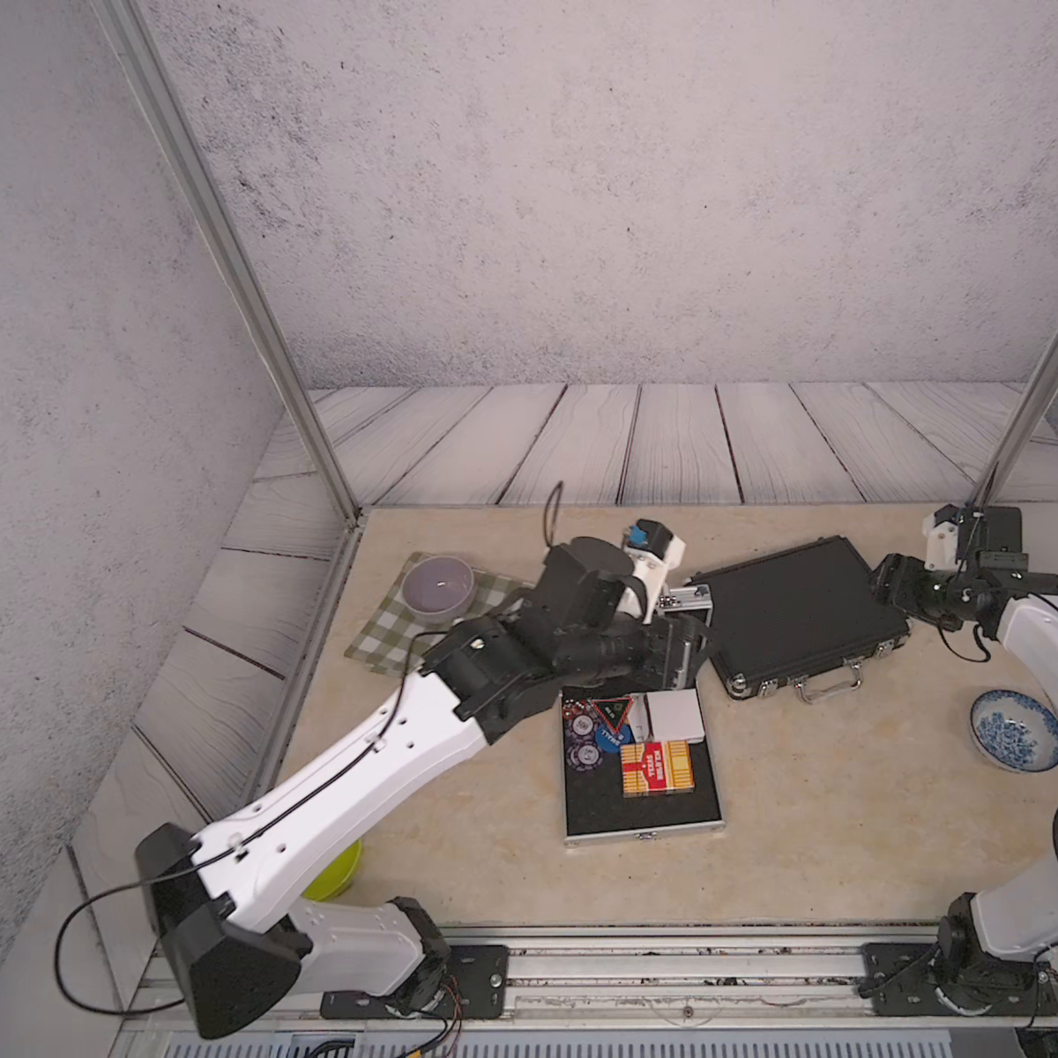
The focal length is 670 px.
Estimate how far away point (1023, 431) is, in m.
1.11
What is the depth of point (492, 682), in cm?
47.2
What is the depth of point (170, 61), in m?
0.75
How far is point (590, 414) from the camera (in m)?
1.13
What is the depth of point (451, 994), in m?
0.73
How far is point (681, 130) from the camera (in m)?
0.81
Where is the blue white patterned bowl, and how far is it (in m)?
(1004, 730), 0.934 m
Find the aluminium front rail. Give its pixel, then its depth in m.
(665, 985), 0.757 m
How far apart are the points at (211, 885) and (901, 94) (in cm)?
100.5
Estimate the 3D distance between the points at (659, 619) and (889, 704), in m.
0.55
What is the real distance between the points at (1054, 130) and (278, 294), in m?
1.04
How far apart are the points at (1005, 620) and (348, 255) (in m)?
0.93
